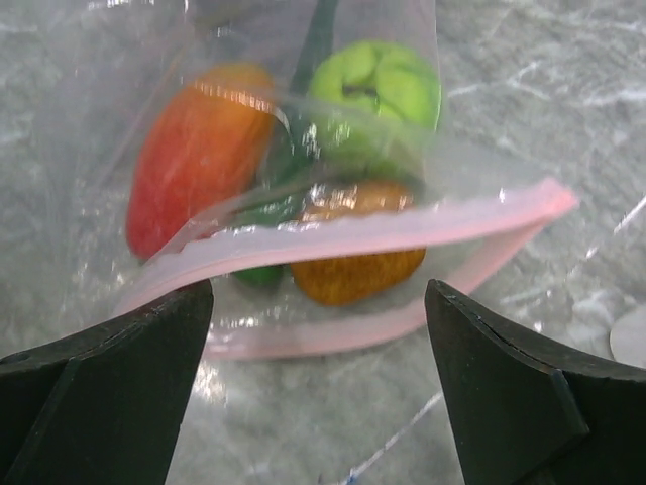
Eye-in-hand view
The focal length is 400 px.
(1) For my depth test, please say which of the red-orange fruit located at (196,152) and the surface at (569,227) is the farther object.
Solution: the surface at (569,227)
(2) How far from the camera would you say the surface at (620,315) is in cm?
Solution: 21.6 cm
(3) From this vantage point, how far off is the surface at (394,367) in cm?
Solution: 20.5 cm
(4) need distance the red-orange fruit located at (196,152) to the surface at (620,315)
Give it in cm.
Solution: 23.7 cm
